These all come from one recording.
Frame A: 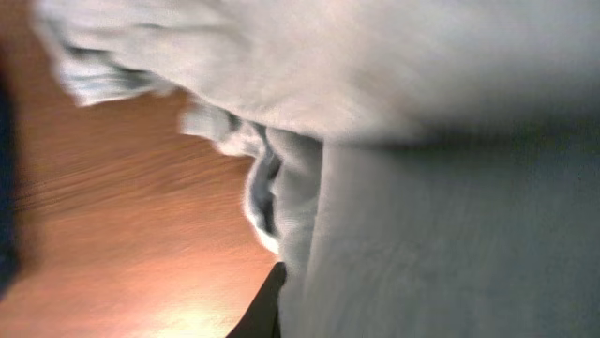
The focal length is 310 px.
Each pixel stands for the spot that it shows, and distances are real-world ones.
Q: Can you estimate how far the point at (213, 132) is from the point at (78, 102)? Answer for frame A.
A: Approx. 5.6 inches.
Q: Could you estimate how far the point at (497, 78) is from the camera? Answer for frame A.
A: Approx. 6.9 inches.
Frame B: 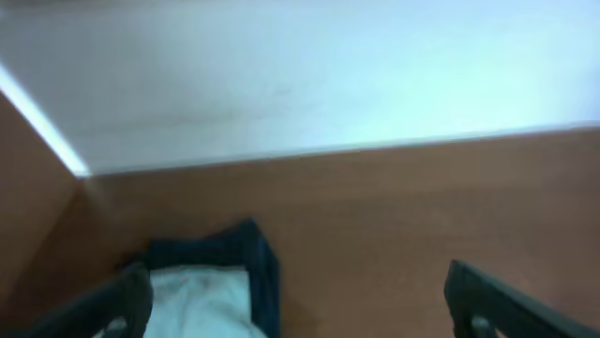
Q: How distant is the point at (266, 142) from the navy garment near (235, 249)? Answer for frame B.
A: Approx. 11.1 inches.
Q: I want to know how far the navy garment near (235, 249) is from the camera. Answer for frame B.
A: Approx. 19.9 inches.
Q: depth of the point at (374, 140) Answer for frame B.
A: Approx. 28.4 inches.
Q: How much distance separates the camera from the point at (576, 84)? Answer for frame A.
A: Approx. 6.4 inches.
